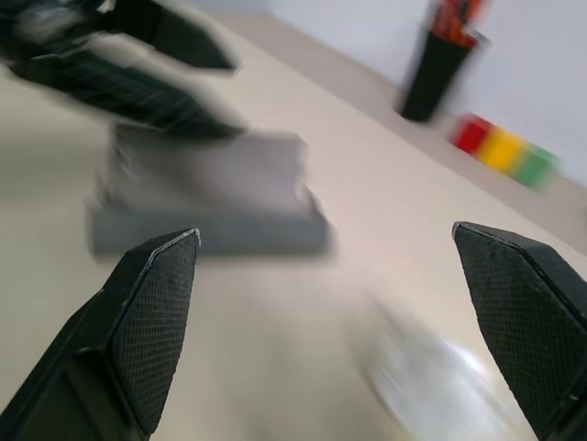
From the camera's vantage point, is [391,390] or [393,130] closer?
[391,390]

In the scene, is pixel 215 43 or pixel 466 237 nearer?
pixel 466 237

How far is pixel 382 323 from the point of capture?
0.739 feet

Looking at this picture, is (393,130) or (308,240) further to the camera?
(393,130)

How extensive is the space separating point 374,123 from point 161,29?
1.219 ft

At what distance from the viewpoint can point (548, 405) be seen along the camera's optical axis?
0.064 meters

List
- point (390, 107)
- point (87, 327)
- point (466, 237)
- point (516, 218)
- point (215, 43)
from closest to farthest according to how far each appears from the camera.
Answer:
point (87, 327) < point (466, 237) < point (215, 43) < point (516, 218) < point (390, 107)

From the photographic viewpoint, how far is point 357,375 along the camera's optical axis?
0.195 m

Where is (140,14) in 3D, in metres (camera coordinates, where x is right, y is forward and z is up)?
(-0.075, 0.181, 0.103)

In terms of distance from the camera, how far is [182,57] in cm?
20.8

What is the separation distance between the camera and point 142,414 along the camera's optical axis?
65mm

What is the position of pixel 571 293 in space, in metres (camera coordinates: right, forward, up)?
(0.048, 0.061, -0.013)

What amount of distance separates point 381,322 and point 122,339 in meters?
0.192

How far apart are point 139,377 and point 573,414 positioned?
75 millimetres

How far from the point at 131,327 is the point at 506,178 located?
0.523 m

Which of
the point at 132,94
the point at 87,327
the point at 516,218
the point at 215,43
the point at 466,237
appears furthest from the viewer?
the point at 516,218

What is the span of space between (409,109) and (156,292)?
1.781ft

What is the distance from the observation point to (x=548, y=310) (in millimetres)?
63

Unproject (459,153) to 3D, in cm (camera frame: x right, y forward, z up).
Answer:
(23.5, 50.1, 9.2)

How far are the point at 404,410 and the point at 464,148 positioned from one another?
42.8 cm

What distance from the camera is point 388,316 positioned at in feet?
0.755

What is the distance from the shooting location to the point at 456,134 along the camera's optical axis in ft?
1.682

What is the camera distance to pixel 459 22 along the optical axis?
0.469 m
